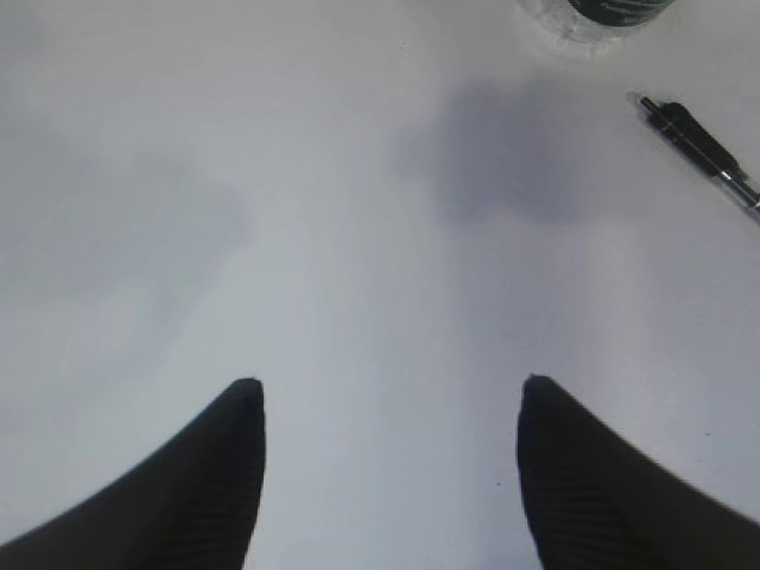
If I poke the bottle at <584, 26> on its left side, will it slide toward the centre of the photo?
no

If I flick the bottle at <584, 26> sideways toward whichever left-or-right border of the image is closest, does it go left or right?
right

